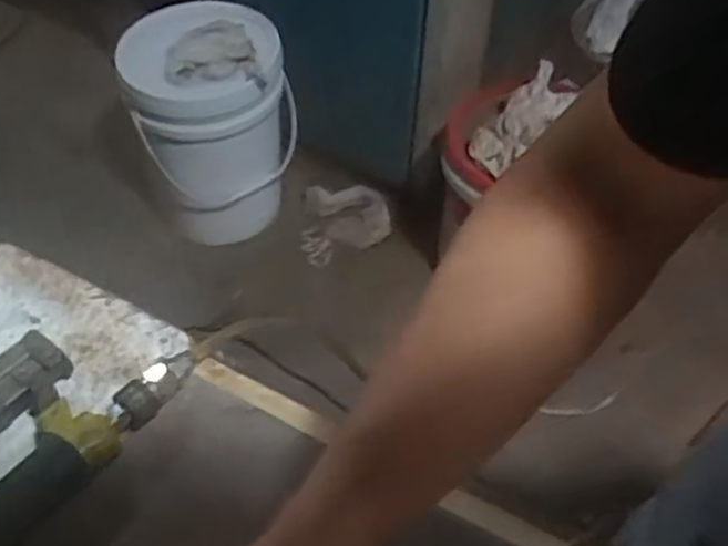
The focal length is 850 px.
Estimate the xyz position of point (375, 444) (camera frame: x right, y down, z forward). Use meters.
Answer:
(0.004, 0.081, 0.393)

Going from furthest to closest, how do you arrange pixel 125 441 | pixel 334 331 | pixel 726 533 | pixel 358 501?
pixel 334 331 → pixel 726 533 → pixel 125 441 → pixel 358 501

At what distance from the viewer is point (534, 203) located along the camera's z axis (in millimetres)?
390

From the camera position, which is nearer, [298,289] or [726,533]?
[726,533]

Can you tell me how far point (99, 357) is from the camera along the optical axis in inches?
22.33

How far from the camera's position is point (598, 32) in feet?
7.759

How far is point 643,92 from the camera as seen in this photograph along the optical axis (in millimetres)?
318

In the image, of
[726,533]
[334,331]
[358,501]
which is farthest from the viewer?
[334,331]

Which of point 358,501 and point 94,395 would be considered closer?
point 358,501

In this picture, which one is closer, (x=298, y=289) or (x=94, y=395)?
(x=94, y=395)

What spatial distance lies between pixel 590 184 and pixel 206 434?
28.2cm

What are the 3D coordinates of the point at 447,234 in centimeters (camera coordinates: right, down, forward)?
(17.1, -7.8, 187.0)

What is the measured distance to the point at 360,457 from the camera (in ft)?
1.280

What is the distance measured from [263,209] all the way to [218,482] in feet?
4.390

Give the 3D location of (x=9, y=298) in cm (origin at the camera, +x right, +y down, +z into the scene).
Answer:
(-26.3, 1.9, 60.1)

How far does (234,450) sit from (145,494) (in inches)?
2.42

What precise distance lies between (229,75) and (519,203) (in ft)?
4.277

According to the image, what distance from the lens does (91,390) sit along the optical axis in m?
0.550

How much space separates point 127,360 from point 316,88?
4.529ft

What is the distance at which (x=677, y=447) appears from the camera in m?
1.565

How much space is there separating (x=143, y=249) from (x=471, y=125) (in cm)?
70.3

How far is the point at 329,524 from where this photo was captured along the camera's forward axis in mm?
380

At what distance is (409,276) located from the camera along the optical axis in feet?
6.063
